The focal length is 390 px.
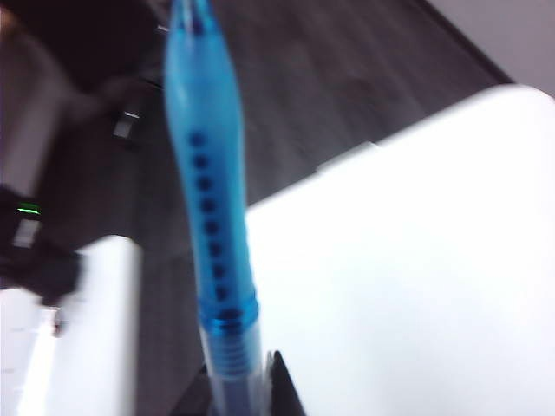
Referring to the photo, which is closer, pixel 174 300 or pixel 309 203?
pixel 309 203

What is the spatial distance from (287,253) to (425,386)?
0.212 meters

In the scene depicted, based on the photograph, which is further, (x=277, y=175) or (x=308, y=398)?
(x=277, y=175)

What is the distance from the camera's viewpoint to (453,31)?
4.807ft

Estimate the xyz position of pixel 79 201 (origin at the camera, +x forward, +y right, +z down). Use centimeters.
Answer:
(184.8, -94.7, -2.5)

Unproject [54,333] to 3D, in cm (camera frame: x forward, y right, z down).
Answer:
(47.3, -27.2, 15.1)

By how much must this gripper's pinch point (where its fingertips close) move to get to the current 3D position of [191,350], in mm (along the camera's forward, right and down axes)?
(1051, -255, 380)

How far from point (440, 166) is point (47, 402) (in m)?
0.519

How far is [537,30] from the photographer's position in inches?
39.62

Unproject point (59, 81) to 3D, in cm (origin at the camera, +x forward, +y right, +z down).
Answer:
(223.3, -125.7, -70.4)

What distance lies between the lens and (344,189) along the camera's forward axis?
0.515 m

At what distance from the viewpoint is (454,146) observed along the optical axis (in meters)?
0.485

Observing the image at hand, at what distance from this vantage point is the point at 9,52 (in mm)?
1963

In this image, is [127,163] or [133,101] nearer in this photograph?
[127,163]

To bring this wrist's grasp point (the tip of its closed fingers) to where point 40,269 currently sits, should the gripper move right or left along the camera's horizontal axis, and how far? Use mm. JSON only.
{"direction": "left", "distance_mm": 245}

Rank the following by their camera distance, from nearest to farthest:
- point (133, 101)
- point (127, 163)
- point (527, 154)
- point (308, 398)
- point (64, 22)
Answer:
1. point (308, 398)
2. point (527, 154)
3. point (64, 22)
4. point (127, 163)
5. point (133, 101)

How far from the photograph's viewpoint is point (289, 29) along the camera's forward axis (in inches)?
79.27

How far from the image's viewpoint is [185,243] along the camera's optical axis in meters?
1.388

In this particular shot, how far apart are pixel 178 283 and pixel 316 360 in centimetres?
99.5

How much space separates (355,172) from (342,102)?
41.51 inches

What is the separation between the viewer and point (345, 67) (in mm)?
1633

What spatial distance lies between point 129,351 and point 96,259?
0.139 m

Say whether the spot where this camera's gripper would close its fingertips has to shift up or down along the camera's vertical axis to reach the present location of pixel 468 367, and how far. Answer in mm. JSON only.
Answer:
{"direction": "down", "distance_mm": 103}

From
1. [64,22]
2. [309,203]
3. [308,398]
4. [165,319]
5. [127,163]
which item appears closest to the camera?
[308,398]

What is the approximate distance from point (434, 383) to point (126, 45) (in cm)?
168.5

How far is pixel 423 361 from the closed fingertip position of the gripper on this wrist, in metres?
0.317

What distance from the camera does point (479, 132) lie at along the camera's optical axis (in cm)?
48.2
